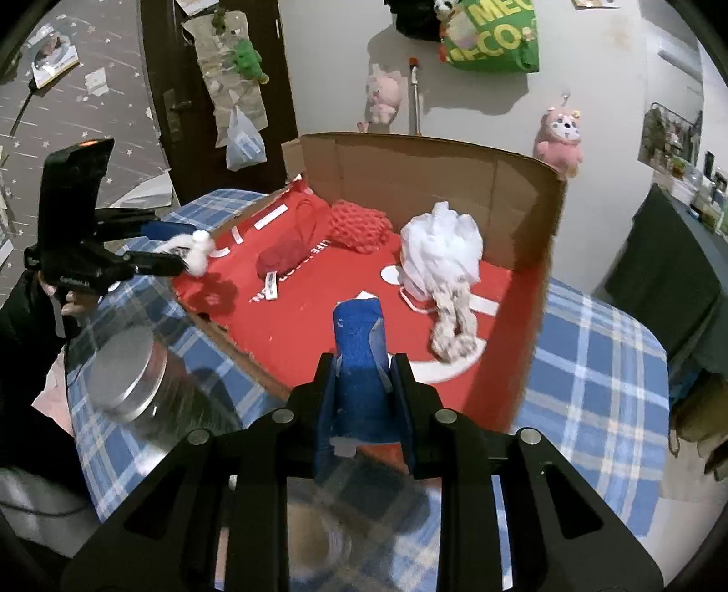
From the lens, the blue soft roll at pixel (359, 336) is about 0.123 m away.
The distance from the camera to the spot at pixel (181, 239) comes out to 0.208 m.
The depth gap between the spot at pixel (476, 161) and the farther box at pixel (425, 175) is 0.046 m.
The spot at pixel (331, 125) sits 1.348 m from the camera.
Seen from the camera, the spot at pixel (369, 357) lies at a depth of 0.117 m.
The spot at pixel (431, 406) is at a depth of 0.083 m.
